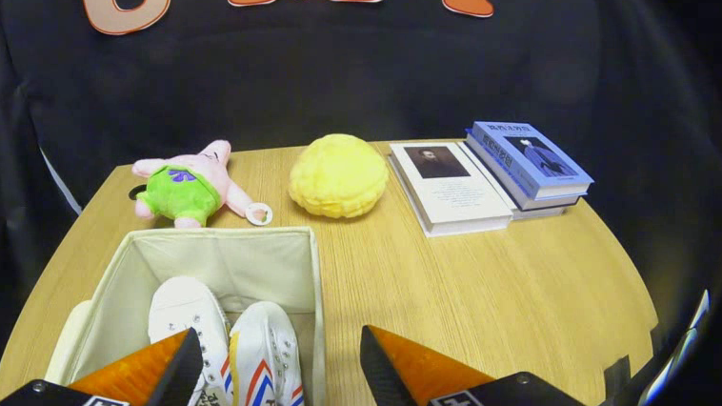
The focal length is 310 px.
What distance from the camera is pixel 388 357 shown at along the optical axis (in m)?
0.118

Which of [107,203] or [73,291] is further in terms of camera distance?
[107,203]

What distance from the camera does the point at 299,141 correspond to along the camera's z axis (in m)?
0.843

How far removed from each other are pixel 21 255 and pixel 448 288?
117.6 cm

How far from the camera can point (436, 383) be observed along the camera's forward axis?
0.096m

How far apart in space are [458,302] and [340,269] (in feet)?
0.586

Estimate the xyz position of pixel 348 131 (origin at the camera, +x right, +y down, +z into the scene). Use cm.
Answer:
(-2.9, -22.8, 85.1)

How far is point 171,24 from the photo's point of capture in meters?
0.547

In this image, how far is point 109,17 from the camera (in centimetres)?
46.9

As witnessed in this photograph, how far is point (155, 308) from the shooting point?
9.82 inches

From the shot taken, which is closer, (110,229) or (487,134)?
(110,229)

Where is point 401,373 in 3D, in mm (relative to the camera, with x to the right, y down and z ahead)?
(20, 75, 105)

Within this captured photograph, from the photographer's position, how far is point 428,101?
0.833 m

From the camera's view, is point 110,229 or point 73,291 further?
point 110,229

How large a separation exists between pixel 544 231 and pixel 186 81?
91.6cm

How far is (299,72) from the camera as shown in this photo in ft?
2.349

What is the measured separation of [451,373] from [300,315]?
277mm

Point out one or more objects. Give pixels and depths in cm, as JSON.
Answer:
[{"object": "pink plush toy", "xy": [185, 187], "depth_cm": 42.1}, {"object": "yellow cushion", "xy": [338, 176], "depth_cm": 46.8}]
